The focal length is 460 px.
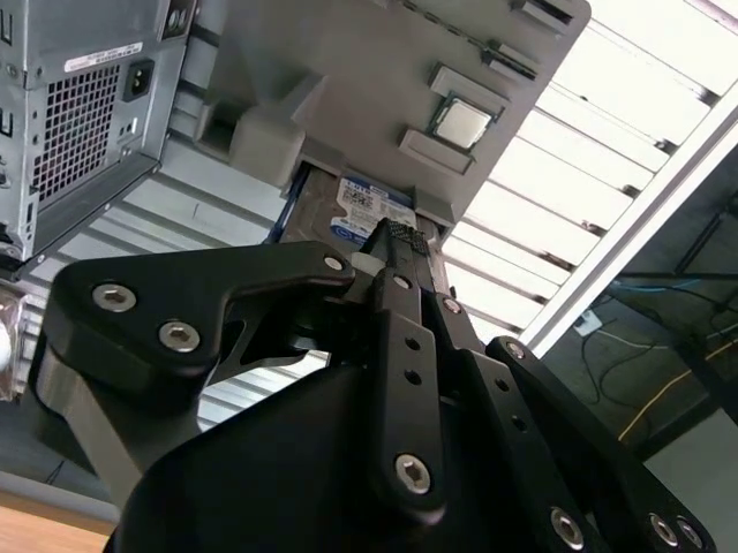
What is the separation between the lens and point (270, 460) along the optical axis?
64 millimetres

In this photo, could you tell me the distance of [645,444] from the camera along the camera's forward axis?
174.4cm

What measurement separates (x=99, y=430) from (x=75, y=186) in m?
0.262

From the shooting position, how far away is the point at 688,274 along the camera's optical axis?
1.196 m

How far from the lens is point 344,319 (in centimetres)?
11.1

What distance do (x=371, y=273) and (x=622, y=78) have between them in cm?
30.0

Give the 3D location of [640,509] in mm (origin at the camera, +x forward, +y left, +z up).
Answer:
(79, -48, -41)

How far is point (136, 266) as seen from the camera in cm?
8.1

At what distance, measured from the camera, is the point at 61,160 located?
9.79 inches

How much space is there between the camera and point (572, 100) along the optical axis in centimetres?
33.3

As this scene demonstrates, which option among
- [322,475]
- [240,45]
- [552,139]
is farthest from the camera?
[552,139]

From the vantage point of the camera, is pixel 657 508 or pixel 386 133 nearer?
pixel 657 508

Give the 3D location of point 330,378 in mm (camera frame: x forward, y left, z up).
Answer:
(85, 7, -19)

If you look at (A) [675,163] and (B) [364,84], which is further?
(A) [675,163]

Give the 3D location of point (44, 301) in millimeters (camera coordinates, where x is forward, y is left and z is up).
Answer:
(452, 322, -27)

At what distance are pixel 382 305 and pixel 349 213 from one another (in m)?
0.188

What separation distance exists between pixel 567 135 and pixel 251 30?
0.242m

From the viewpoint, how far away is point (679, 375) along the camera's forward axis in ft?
5.087

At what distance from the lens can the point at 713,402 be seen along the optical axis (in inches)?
62.46

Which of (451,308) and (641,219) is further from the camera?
(641,219)

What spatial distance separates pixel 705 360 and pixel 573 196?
1.353 m

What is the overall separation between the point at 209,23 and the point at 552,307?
369 millimetres

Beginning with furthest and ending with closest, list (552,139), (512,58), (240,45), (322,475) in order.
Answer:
(552,139), (240,45), (512,58), (322,475)
